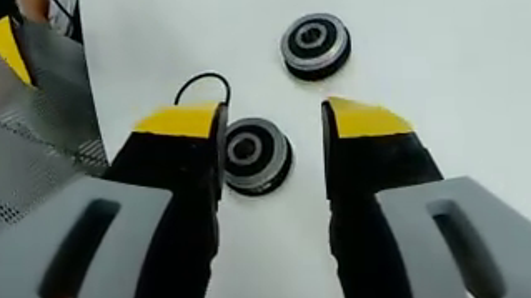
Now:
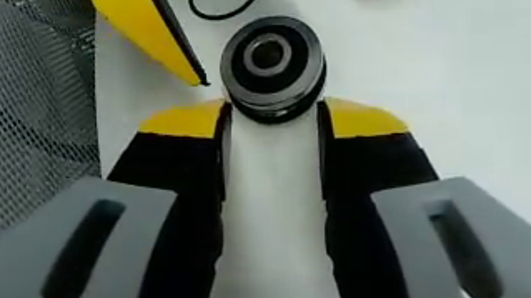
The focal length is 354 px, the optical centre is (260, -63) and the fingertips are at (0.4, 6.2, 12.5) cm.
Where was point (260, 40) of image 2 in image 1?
[237, 139]
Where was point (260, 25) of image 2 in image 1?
[235, 127]
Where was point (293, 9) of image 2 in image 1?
[257, 109]
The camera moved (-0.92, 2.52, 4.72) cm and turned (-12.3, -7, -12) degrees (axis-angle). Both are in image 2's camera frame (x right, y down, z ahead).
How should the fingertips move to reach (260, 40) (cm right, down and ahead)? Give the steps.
In image 1: (237, 139)
Lens distortion: too large to triangulate
Estimated depth ≈ 13.8 cm
Right of the camera ≈ 0.0 cm
Down from the camera ≈ 4.2 cm
Offset = (right, down, depth) − fingertips = (0.0, 4.2, 13.8) − (0.4, 6.2, 12.5) = (-0.4, -2.0, 1.3) cm
Between the fingers? no
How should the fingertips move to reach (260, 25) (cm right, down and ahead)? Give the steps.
In image 1: (235, 127)
Lens distortion: too large to triangulate
Estimated depth ≈ 14.4 cm
Right of the camera = (x − centre x) × depth / focal length = (260 − 260) × 14.4 / 354 = 0.0 cm
Down from the camera = (y − centre y) × depth / focal length = (25 − (-63)) × 14.4 / 354 = 3.6 cm
Offset = (right, down, depth) − fingertips = (0.0, 3.6, 14.4) − (0.4, 6.2, 12.5) = (-0.4, -2.6, 1.9) cm
Between the fingers? no
